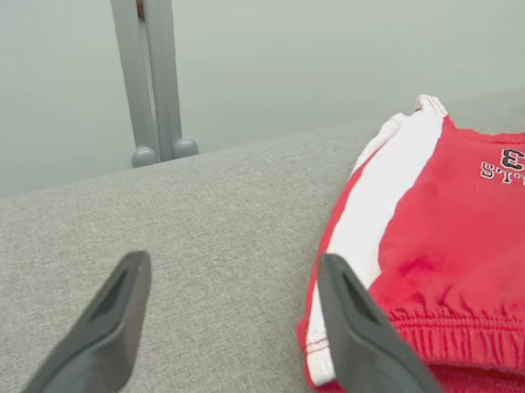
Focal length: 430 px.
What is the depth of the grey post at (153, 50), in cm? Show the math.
True span ~ 7.9 cm
Edges: (119, 55), (175, 47)
Span in the image = sqrt((175 - 119)**2 + (55 - 47)**2) = 57 px
Depth = focal length * true span / span in the image = 430 * 7.9 / 57 = 59.6 cm
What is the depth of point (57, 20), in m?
0.52
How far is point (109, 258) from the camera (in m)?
0.26
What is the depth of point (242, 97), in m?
0.69
